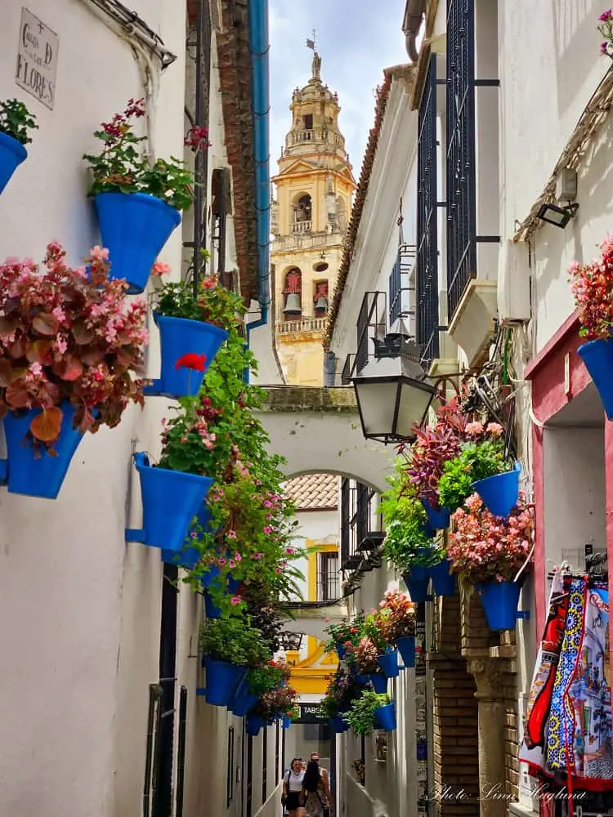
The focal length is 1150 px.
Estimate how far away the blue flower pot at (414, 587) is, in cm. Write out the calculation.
Edges: (417, 566), (417, 604)
True size ≈ 33.0 cm
Size in pixels = 604 - 566 = 38 px
Depth = focal length * true size / size in pixels = 1150 * 33.0 / 38 = 998.7 cm
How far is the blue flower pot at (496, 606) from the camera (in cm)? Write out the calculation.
Edges: (499, 581), (499, 631)
True size ≈ 28.5 cm
Size in pixels = 631 - 581 = 50 px
Depth = focal length * true size / size in pixels = 1150 * 28.5 / 50 = 655.5 cm
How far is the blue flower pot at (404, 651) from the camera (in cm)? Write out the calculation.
Edges: (405, 635), (406, 667)
True size ≈ 36.6 cm
Size in pixels = sqrt((406 - 405)^2 + (667 - 635)^2) = 32 px
Depth = focal length * true size / size in pixels = 1150 * 36.6 / 32 = 1315.3 cm
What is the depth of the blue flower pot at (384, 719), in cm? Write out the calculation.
Edges: (389, 702), (388, 732)
True size ≈ 40.2 cm
Size in pixels = sqrt((389 - 388)^2 + (732 - 702)^2) = 30 px
Depth = focal length * true size / size in pixels = 1150 * 40.2 / 30 = 1541.0 cm
